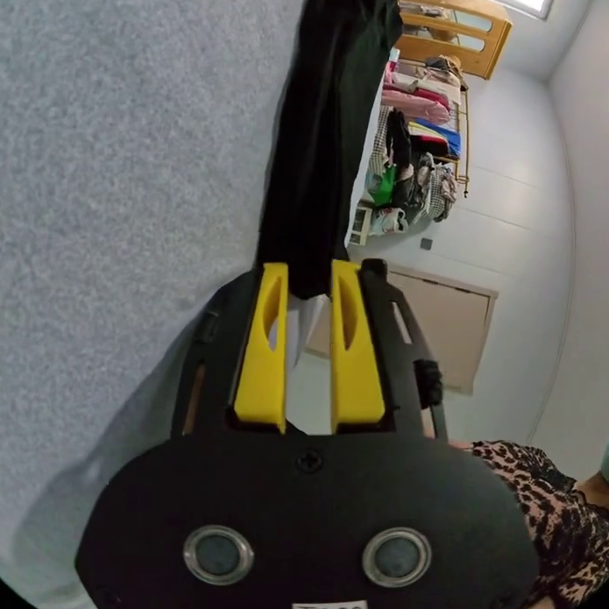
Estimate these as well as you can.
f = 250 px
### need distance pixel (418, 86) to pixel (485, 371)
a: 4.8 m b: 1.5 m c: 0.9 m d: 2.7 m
d

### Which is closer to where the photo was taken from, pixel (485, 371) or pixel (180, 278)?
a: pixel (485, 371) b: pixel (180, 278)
b

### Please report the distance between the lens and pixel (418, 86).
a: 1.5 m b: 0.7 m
a

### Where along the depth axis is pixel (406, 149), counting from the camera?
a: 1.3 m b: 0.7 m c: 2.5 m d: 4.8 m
a

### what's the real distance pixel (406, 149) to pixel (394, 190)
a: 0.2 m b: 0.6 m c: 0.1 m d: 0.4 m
d

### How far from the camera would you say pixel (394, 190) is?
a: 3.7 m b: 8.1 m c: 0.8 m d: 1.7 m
d

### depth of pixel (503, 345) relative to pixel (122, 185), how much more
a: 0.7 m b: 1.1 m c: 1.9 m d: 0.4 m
c

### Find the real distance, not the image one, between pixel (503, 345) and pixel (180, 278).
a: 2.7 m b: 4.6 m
a

